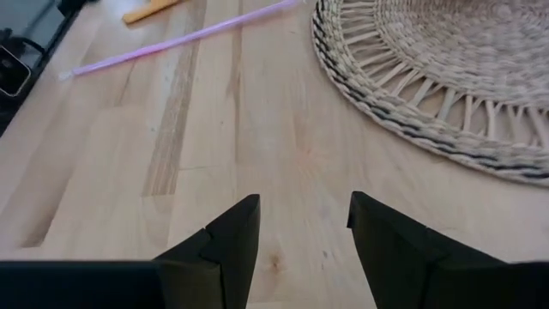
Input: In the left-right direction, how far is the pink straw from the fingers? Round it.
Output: 8 inches to the left
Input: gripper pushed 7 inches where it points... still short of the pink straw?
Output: yep
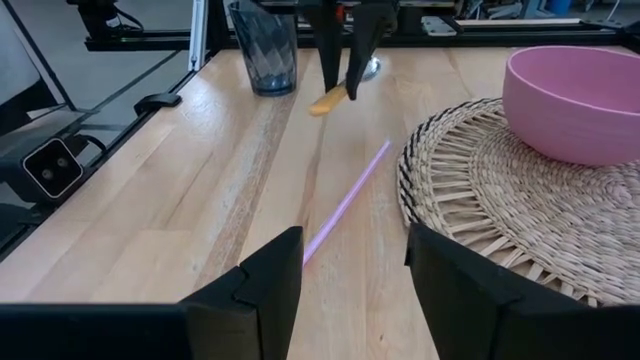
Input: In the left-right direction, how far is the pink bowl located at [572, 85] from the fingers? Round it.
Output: 10 inches to the right
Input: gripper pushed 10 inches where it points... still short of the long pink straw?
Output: nope
